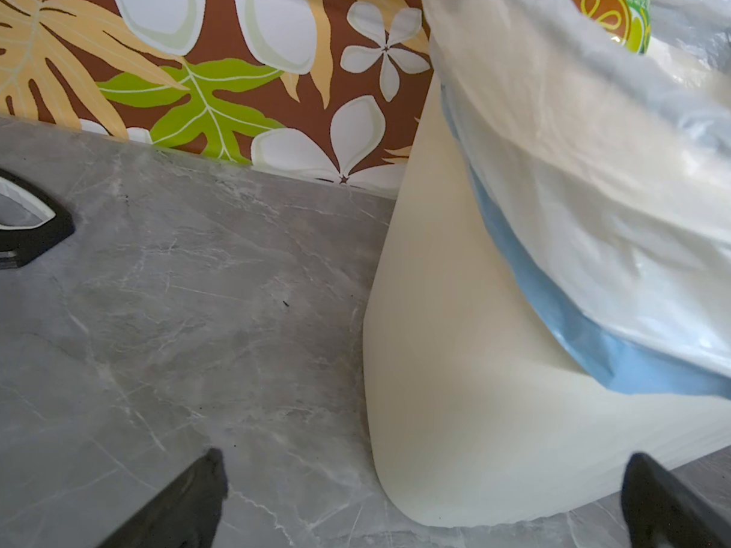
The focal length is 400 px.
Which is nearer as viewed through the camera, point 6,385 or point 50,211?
point 6,385

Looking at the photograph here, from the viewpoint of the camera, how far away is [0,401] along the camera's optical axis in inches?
11.49

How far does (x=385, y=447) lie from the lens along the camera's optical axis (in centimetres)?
27.2

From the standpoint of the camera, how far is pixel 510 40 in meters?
0.096

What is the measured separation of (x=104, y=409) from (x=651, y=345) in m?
0.325

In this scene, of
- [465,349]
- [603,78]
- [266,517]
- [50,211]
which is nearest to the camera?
[603,78]

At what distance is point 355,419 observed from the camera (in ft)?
1.083

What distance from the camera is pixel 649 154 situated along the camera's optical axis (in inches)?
2.69

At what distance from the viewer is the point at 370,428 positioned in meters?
0.311

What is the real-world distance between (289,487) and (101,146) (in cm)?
37.7

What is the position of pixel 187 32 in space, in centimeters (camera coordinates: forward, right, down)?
(41.9, -17.4, -22.6)

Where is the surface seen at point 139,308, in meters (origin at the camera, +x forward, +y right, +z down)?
(0.350, -0.176, 0.025)

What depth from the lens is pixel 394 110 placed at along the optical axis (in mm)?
472

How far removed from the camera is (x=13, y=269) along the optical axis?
0.350 m

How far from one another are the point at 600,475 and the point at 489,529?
0.396 feet

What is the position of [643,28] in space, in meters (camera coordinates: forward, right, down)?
(0.179, 0.140, -0.116)

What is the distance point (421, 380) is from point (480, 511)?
10.4 cm

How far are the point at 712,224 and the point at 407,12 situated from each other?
410 millimetres

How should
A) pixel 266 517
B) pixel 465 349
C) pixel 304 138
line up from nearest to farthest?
pixel 465 349 → pixel 266 517 → pixel 304 138

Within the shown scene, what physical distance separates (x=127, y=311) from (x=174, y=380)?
70 mm

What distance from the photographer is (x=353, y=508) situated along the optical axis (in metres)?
0.290

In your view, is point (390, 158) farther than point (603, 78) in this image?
Yes

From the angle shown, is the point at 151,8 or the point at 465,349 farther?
the point at 151,8
